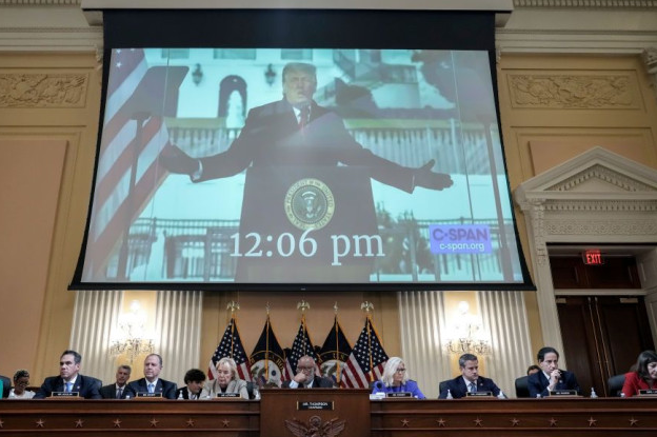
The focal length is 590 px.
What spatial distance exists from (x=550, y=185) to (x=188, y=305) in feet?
15.2

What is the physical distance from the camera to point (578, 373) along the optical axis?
285 inches

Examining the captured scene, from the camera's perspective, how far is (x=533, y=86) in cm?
818

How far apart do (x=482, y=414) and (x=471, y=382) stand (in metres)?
1.38

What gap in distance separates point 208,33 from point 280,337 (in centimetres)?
414

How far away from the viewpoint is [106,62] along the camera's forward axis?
298 inches

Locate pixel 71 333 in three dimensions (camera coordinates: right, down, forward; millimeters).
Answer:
(-2893, 1289, 6513)

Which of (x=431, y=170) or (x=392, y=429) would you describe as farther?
(x=431, y=170)

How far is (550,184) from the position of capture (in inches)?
293

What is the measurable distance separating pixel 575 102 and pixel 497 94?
1.26 m

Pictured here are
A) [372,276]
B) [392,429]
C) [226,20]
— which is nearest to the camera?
[392,429]

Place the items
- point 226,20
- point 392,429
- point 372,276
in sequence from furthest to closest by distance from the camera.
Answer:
point 226,20 > point 372,276 > point 392,429

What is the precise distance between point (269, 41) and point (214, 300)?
11.6 feet

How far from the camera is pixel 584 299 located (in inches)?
296

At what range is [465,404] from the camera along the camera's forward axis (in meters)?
3.86

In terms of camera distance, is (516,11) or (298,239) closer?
(298,239)

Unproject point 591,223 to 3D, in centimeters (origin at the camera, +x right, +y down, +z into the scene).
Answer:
(325, 7, 741)

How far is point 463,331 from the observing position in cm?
675

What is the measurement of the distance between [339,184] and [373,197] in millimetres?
428

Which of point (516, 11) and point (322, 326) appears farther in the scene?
point (516, 11)

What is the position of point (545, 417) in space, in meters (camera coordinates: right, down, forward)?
(1.40, 1.28, 3.84)

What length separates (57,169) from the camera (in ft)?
24.0

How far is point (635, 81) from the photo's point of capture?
27.4 feet
